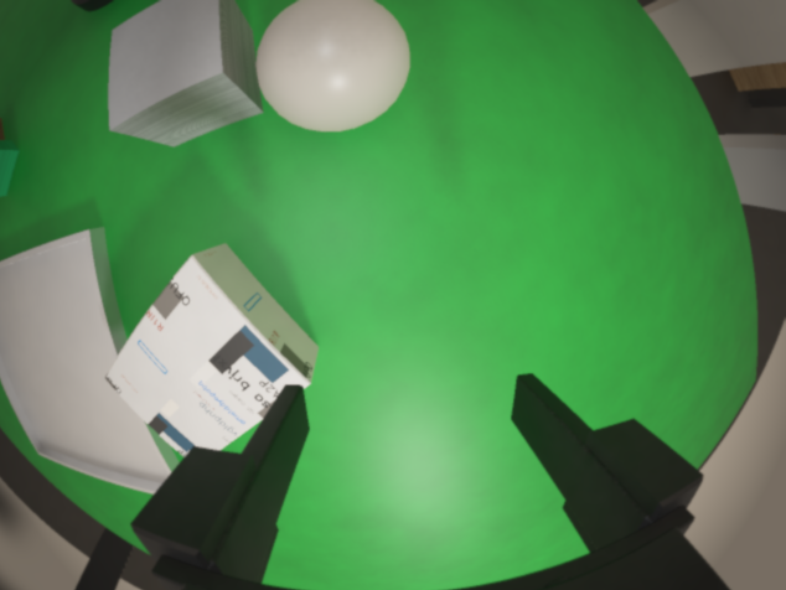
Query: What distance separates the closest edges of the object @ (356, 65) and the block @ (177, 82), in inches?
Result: 0.3
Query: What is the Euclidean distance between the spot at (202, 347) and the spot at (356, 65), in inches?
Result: 5.4
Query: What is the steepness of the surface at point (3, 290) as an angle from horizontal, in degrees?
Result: 0
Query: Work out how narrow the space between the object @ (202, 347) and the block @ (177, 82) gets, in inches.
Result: 2.6
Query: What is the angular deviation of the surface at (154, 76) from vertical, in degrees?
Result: 90
